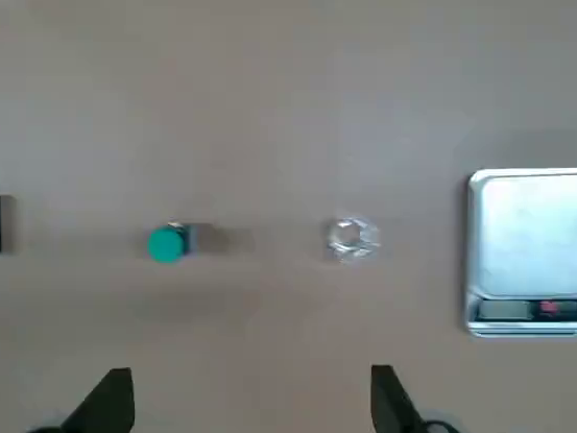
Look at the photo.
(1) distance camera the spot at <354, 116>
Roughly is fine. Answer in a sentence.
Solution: I'd say 49 cm.
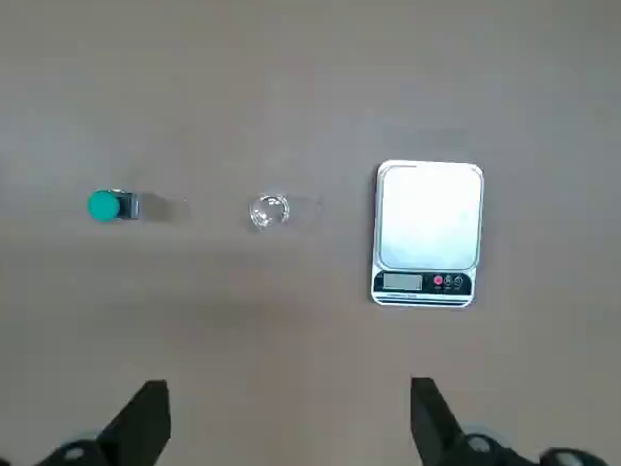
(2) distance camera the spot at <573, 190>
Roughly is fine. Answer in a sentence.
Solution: I'd say 58 cm.
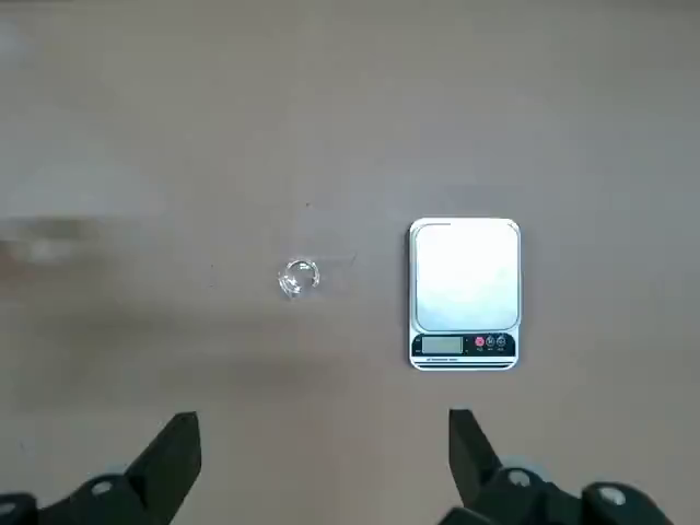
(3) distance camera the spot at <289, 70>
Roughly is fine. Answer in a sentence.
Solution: I'd say 57 cm.
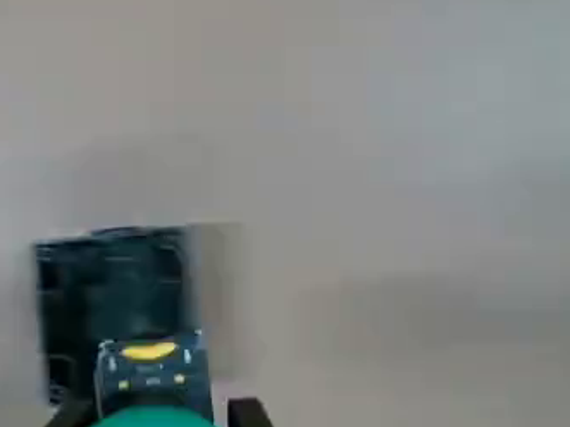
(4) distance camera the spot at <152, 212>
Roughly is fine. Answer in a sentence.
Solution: I'd say 33 cm.
